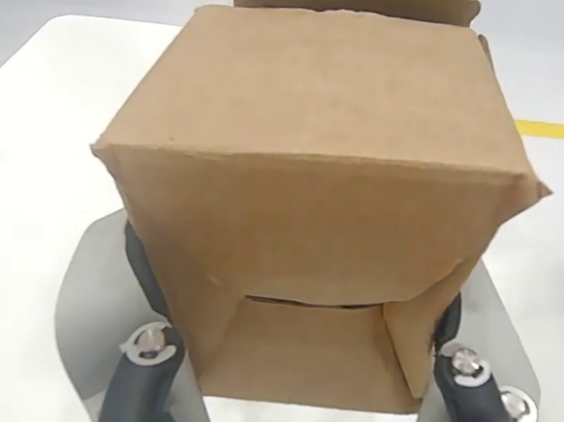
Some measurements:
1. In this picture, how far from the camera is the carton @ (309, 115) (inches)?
approx. 3.4 in
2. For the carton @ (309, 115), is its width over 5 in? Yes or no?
no
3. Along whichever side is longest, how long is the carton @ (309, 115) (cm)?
approx. 10.3 cm
